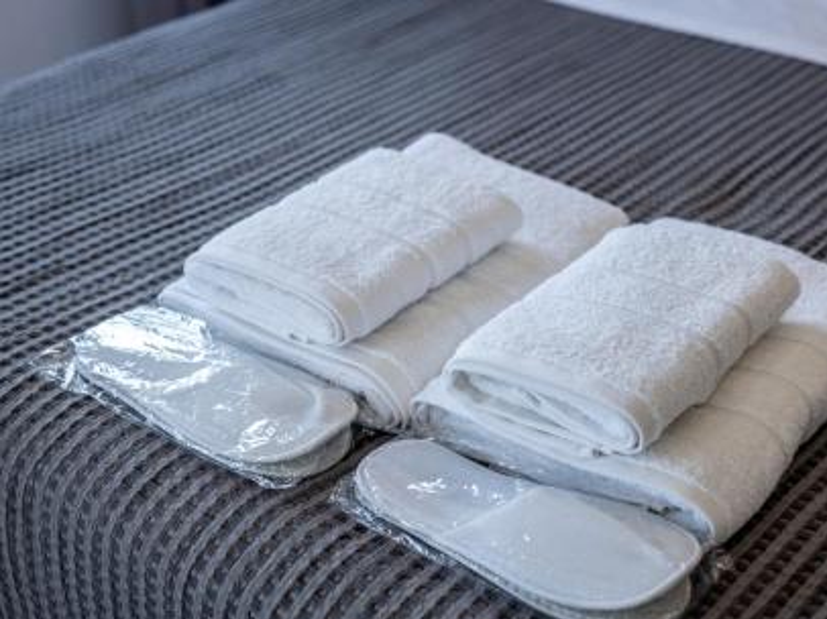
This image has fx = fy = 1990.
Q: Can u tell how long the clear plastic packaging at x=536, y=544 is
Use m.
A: It's 0.27 meters long.
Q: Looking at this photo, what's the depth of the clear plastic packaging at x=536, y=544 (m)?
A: Roughly 1.47 meters from the viewpoint.
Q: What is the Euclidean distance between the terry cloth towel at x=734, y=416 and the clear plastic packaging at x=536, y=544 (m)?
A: I'd say 0.20 meters.
